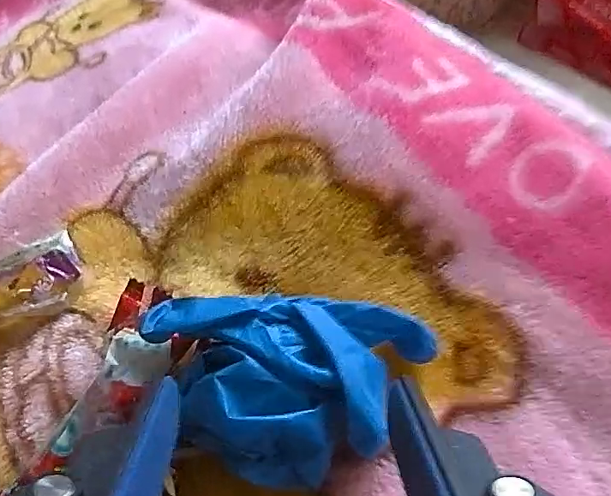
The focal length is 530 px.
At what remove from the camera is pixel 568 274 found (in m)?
0.173

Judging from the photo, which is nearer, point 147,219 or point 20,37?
point 147,219

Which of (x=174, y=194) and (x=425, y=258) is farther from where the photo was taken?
(x=174, y=194)

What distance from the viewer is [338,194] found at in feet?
0.681

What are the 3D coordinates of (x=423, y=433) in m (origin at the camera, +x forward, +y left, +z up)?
(0.096, -0.023, -0.036)

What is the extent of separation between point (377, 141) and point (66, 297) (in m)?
0.144

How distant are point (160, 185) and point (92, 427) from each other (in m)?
0.118

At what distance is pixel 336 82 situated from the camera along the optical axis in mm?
240

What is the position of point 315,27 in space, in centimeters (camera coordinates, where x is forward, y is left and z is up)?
(26.7, -0.6, 11.9)

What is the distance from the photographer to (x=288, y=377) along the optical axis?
13.2cm

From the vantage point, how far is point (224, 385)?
13.1cm

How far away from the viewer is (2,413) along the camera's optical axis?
0.543 feet

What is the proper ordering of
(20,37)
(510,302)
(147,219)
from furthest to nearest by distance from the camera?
(20,37)
(147,219)
(510,302)

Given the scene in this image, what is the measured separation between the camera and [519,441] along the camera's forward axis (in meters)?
0.144

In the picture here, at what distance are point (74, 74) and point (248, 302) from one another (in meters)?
0.288

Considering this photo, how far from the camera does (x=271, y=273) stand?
200mm

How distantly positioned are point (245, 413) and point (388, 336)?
53mm
